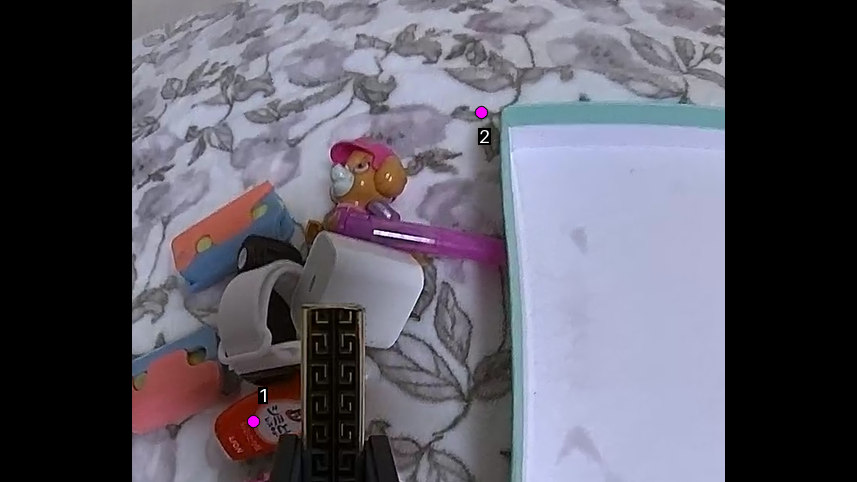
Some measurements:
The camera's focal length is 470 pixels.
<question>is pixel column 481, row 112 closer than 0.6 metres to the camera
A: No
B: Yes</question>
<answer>B: Yes</answer>
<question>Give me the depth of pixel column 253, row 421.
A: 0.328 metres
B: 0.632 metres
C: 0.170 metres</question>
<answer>C: 0.170 metres</answer>
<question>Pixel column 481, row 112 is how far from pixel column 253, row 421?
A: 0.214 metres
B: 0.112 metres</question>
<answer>A: 0.214 metres</answer>
